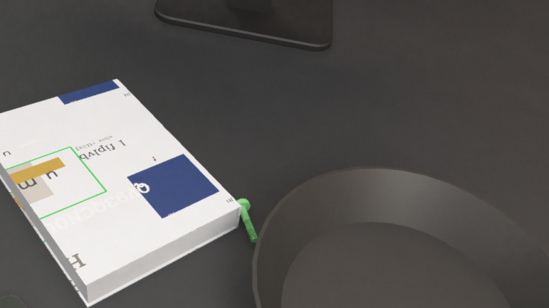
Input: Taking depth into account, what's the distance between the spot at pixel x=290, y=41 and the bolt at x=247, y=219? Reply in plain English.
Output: About 11.5 inches apart.
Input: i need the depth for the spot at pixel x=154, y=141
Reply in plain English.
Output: 19.3 inches from the camera.
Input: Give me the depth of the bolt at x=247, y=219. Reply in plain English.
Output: Somewhere near 18.3 inches.
